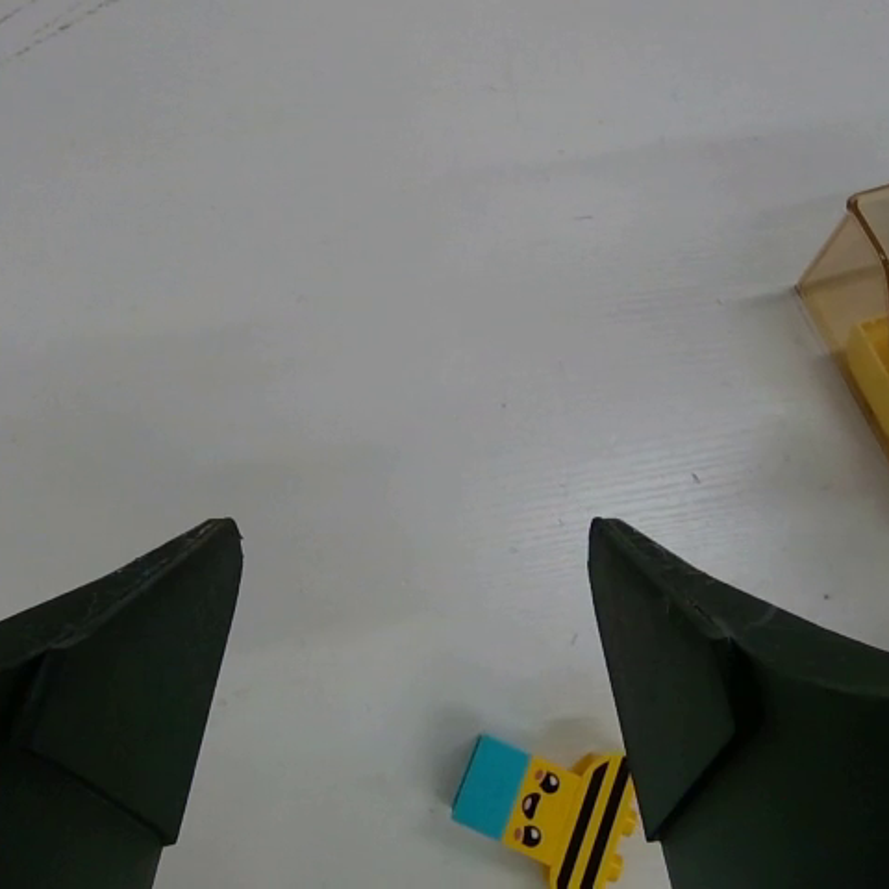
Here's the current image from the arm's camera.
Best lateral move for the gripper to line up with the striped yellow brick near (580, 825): right.
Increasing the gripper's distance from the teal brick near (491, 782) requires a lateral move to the left.
